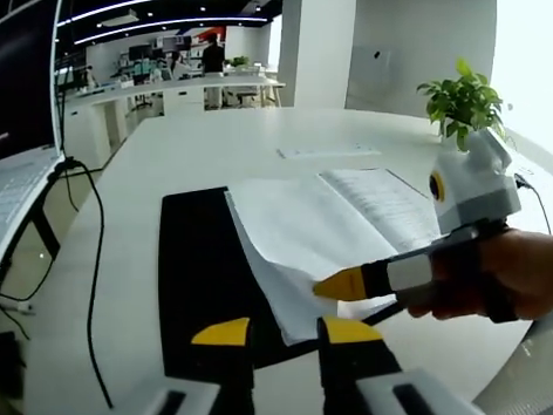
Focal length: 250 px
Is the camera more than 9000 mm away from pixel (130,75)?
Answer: no
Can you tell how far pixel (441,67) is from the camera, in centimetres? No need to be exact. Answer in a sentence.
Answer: Pixel (441,67) sits 200 cm from the camera.
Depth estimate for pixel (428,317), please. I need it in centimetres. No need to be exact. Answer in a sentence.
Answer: The distance from the camera to pixel (428,317) is 22 cm.
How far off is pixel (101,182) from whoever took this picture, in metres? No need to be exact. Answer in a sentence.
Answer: The depth of pixel (101,182) is 0.45 m.
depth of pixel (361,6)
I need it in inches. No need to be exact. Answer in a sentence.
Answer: Measured from the camera, pixel (361,6) is 111 in away.
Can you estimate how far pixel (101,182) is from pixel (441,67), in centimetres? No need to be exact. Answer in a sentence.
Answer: Going straight from pixel (441,67) to pixel (101,182) covers 313 cm.
